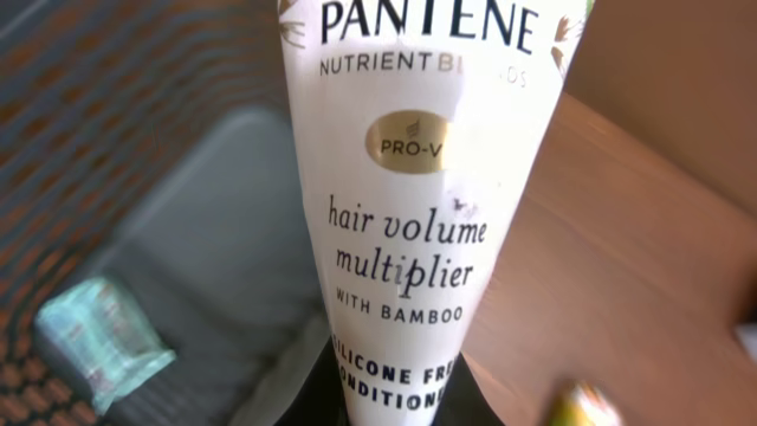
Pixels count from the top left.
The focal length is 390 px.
* **distance camera to the green packet near <92, 323> (cm):** 39.3
* **distance camera to the tube near <421, 130> (cm):** 5.3
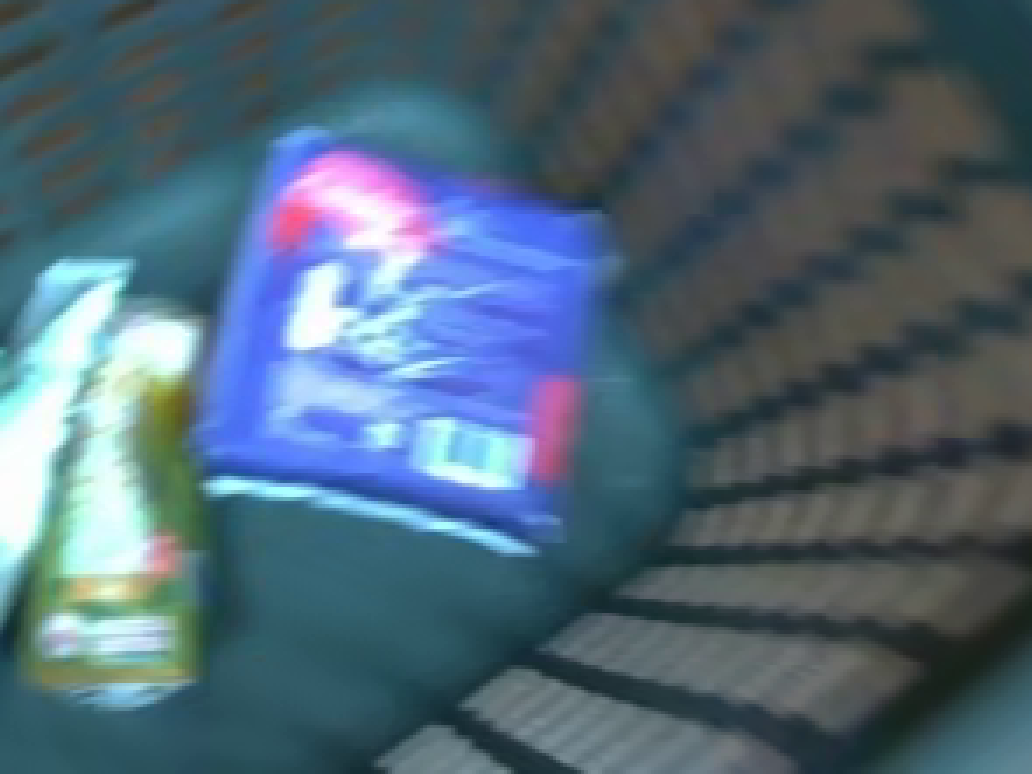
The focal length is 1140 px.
* **distance camera to the green packet near <113, 611> (cm):** 36.6
